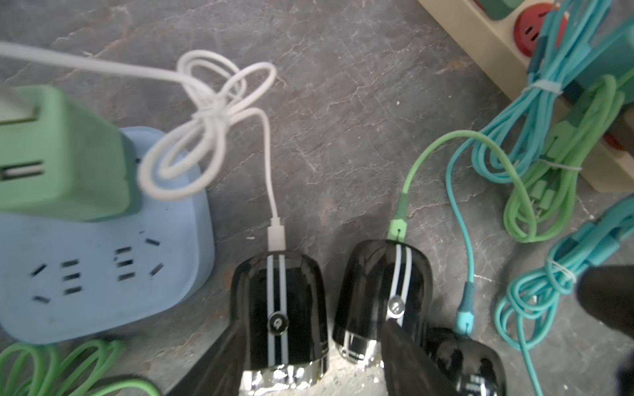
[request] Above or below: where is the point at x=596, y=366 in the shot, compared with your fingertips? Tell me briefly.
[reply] In the shot, the point at x=596, y=366 is below the fingertips.
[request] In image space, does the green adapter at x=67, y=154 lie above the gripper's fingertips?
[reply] Yes.
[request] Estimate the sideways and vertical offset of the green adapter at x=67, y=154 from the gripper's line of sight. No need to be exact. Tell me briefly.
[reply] Correction is 4 in to the left and 3 in up.
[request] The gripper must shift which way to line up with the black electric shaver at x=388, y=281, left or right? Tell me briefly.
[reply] That's right.
